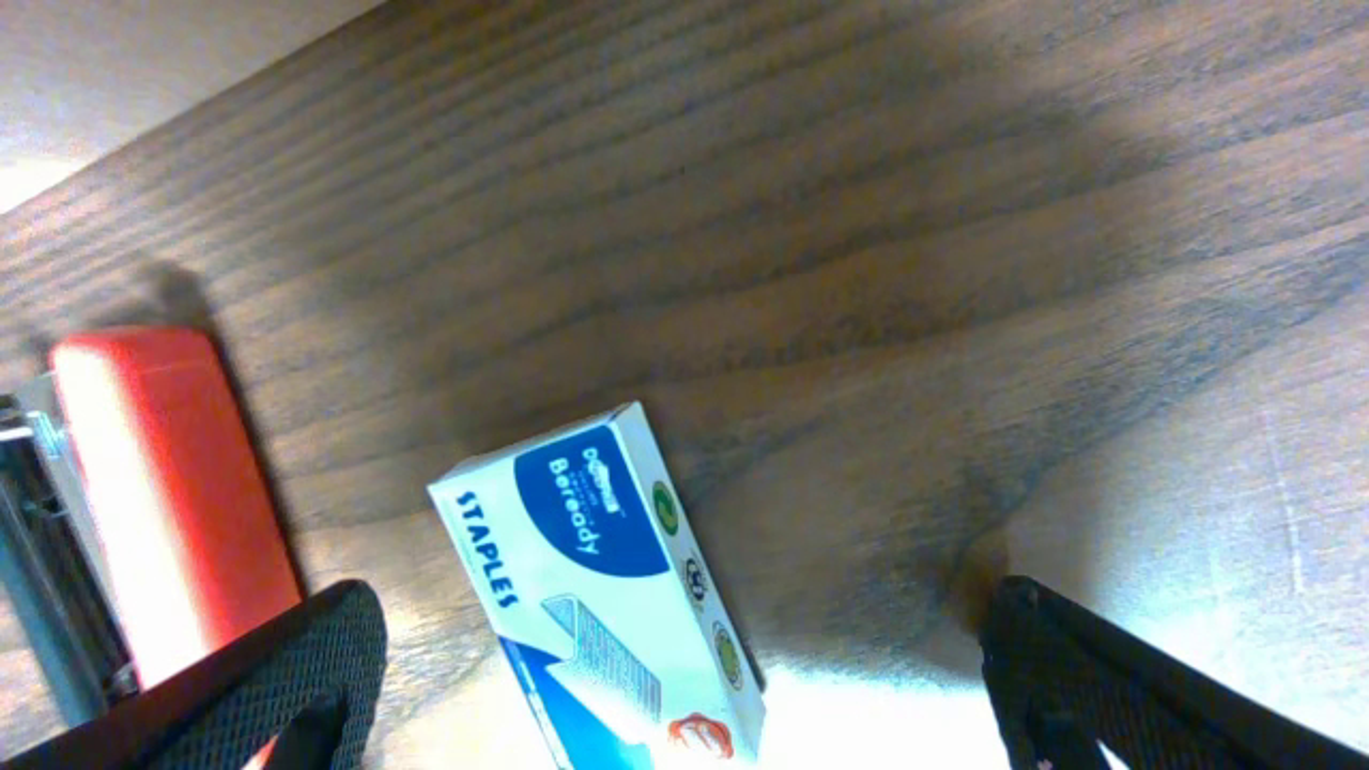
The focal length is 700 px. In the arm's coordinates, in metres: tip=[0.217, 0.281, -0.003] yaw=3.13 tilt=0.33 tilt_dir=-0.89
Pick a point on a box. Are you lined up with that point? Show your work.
Box: at (563, 514)
Where the gripper would land: (676, 636)
Offset right in the image ≈ -0.014 m
Offset up in the image ≈ 0.019 m
Image right, in the arm's axes = (cos(yaw), sin(yaw)) = (cos(3.13), sin(3.13)) = (-1.000, 0.012)
Image up, in the arm's axes = (-sin(yaw), cos(yaw)) = (-0.012, -1.000)
Move = offset right × image right + offset up × image up = -0.014 × (-1.000, 0.012) + 0.019 × (-0.012, -1.000) = (0.014, -0.019) m
Target = tip + move = (0.217, 0.281) + (0.014, -0.019) = (0.231, 0.262) m
Length of the move = √(0.014² + (-0.019)²) = 0.024 m
Lined up (within 0.02 m)? 0.024 ≥ 0.02, so no
